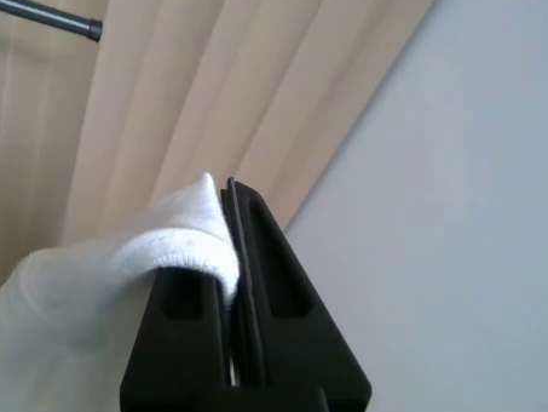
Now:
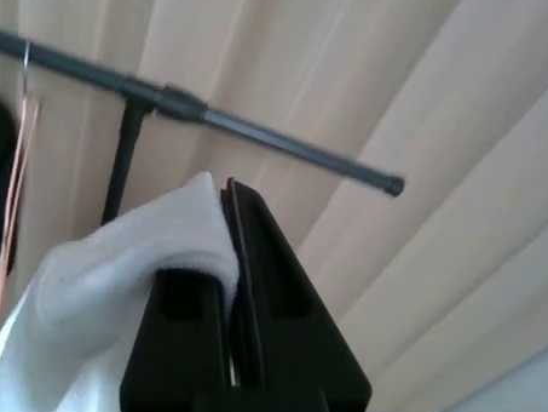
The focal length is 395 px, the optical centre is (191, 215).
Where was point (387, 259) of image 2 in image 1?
[164, 140]
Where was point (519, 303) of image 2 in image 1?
[282, 160]
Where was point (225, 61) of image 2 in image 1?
out of view
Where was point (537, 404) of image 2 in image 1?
[307, 241]
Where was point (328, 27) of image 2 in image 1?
out of view
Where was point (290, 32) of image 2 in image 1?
out of view
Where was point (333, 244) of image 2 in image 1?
[108, 132]
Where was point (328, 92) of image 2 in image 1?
out of view
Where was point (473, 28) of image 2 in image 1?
out of view
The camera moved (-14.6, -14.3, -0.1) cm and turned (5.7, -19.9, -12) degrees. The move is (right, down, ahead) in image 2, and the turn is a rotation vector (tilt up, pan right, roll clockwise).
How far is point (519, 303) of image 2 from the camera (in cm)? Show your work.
In image 1: (282, 160)
Lens distortion: small
Corrected for the turn = (282, 160) rotated by (-5.7, 19.9, 12) degrees = (451, 233)
Shift in y = 233 - 303 = -70 px
Pixels from centre = 233 - 215 = 18 px
Depth = (focal length * move down - pixels from centre * move ahead) / shift = (395 * (-14.3) - 18 * (-0.1)) / (-70) = (-5648.5 - (-1.8)) / (-70) = -5646.7 / (-70) = 80.7 cm
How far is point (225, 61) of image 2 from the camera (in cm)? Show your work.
In image 1: out of view, so can't triangulate
Depth by eye: about 58.9 cm
